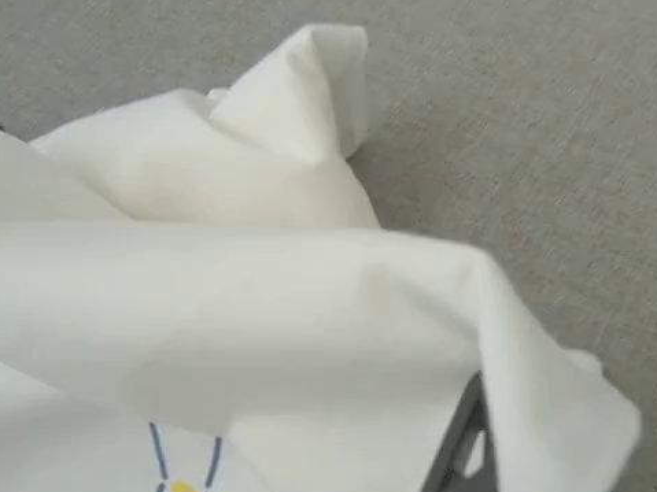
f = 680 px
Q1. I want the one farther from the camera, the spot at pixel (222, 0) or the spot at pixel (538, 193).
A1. spot at pixel (222, 0)

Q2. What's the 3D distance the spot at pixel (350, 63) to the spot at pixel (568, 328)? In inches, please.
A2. 4

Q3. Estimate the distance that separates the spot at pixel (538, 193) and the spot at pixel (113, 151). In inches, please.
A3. 5

